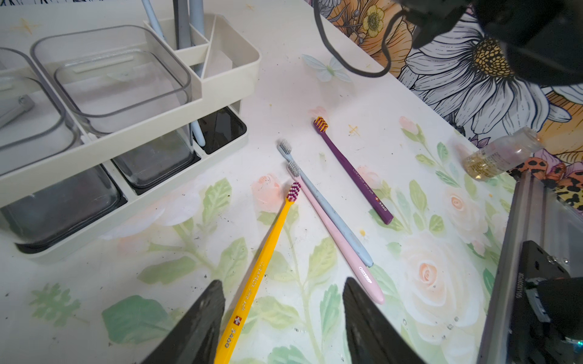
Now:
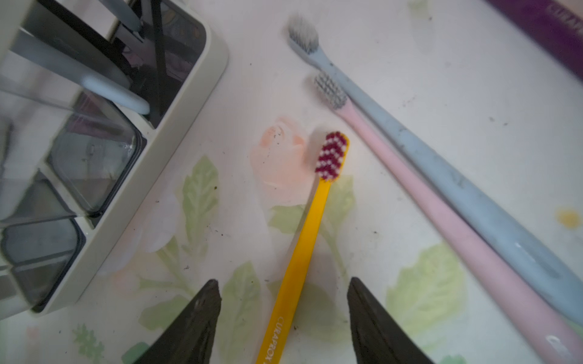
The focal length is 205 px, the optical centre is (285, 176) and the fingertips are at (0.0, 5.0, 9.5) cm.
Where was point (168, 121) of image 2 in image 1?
[216, 154]
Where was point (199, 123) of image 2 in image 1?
[224, 162]
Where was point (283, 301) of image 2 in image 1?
[262, 259]
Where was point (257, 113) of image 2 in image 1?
[258, 168]
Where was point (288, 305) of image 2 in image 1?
[265, 261]
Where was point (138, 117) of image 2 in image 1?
[197, 145]
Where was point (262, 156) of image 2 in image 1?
[258, 187]
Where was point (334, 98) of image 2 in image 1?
[294, 172]
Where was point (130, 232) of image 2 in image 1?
[150, 210]
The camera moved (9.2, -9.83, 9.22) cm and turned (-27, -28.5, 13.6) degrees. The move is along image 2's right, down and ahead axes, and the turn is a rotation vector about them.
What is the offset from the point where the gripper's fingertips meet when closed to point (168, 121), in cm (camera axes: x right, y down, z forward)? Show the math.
Same point in image 1: (216, 154)
Lens distortion: small
Without the rotation = (216, 154) rotated by (27, 28.5, -13.6) degrees = (303, 53)
Disparity in x = 303 - 168 = 135 px
Pixels from centre = 303 - 285 = 18 px
Depth = (focal length × move right - pixels from centre × move ahead) / disparity = (205 × 9.2 - 18 × 9.22) / 135 = (1886 - 165.96) / 135 = 1720.04 / 135 = 12.7 cm
Right of the camera ≈ -7.2 cm
Down from the camera ≈ -3.2 cm
Offset = (right, down, depth) - fingertips = (-7.2, -3.2, 12.7) - (0.0, 5.0, 9.5) = (-7.2, -8.2, 3.2) cm
Between the fingers? no
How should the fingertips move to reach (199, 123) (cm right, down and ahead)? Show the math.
Same point in image 1: (224, 162)
Lens distortion: small
Without the rotation = (224, 162) rotated by (27, 28.5, -13.6) degrees = (313, 59)
Disparity in x = 313 - 199 = 114 px
Pixels from centre = 313 - 285 = 28 px
Depth = (focal length × move right - pixels from centre × move ahead) / disparity = (205 × 9.2 - 28 × 9.22) / 114 = (1886 - 258.16) / 114 = 1627.84 / 114 = 14.3 cm
Right of the camera ≈ -6.0 cm
Down from the camera ≈ -3.5 cm
Offset = (right, down, depth) - fingertips = (-6.0, -3.5, 14.3) - (0.0, 5.0, 9.5) = (-6.0, -8.5, 4.8) cm
Between the fingers? no
